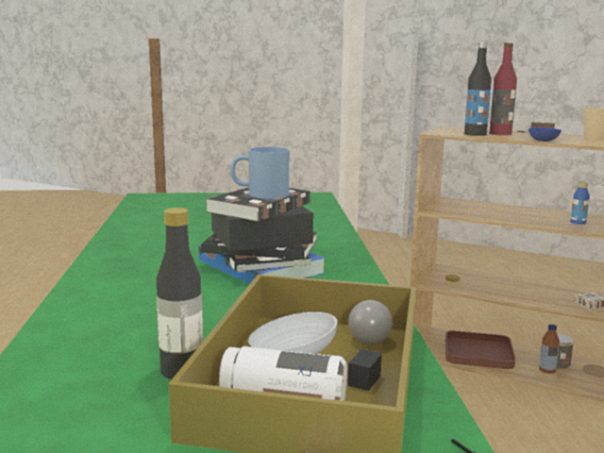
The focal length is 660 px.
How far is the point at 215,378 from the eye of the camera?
2.877ft

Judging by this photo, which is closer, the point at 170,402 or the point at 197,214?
the point at 170,402

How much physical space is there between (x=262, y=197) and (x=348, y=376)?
0.507 metres

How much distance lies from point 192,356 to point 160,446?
11.1cm

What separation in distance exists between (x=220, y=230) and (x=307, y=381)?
0.584m

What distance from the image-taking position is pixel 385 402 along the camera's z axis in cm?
83.9

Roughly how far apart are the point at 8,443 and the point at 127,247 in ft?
2.500

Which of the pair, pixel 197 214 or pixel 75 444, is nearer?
pixel 75 444

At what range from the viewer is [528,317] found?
2806 mm

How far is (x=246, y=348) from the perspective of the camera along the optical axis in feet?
2.726

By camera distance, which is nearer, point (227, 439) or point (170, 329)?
point (227, 439)

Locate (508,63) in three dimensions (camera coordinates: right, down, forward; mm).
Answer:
(681, -537, 2162)

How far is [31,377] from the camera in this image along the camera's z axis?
0.898m

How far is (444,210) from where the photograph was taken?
2308 mm

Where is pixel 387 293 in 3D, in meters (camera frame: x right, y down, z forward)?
(0.137, 0.106, 1.047)

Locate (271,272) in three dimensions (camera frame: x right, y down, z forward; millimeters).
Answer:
(-58, 87, 1243)

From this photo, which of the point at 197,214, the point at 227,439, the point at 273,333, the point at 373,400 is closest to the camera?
the point at 227,439

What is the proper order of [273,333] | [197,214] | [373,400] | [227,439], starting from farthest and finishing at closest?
[197,214]
[273,333]
[373,400]
[227,439]

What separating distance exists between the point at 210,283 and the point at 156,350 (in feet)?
0.968

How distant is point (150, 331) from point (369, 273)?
0.482 metres

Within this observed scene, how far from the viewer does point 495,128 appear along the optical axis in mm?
2207

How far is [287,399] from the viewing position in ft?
2.322

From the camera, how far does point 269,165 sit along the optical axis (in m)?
1.271
